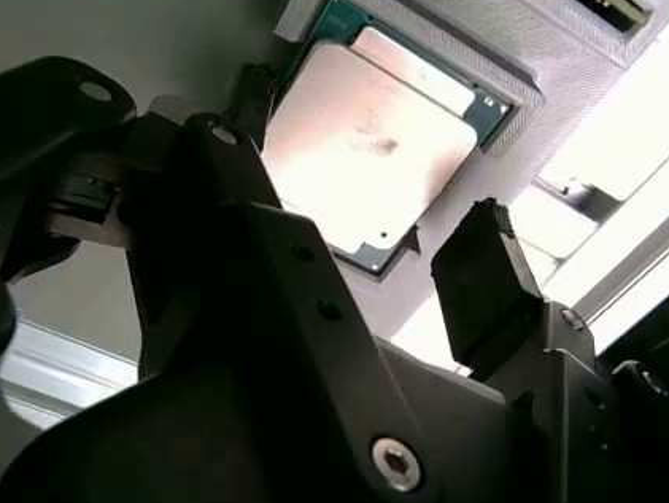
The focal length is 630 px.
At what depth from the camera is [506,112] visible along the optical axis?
139 mm

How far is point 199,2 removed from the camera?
0.136 metres

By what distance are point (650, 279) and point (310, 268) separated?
139 mm

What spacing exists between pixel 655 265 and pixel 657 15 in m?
0.091

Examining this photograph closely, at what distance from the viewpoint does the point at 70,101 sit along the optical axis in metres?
0.099

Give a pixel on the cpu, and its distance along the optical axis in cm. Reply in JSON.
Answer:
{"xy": [367, 142], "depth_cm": 14.0}

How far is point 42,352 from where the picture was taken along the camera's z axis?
0.206 metres

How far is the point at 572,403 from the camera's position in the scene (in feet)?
0.315

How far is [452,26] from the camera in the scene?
13.8cm

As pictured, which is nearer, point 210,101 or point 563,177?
point 210,101

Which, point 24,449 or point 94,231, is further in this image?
point 94,231

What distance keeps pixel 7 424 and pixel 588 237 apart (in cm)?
16.0

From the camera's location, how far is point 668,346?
129.5 centimetres

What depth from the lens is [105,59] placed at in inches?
5.63

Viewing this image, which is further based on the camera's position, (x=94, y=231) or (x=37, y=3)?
(x=37, y=3)

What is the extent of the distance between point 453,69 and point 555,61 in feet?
0.088

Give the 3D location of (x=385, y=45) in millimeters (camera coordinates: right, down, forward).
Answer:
(10, -42, 130)

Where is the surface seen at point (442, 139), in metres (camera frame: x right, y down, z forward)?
(0.024, -0.024, 0.140)
